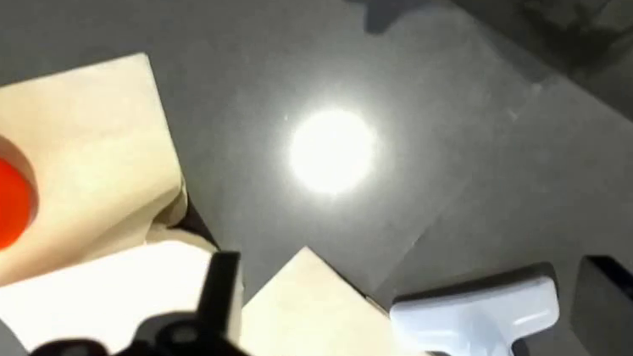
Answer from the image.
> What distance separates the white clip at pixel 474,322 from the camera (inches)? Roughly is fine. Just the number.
13
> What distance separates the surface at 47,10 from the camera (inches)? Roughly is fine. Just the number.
14
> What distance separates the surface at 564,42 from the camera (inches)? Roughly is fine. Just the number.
46
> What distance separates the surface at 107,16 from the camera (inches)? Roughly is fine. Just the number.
13
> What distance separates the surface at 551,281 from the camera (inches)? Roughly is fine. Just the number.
13
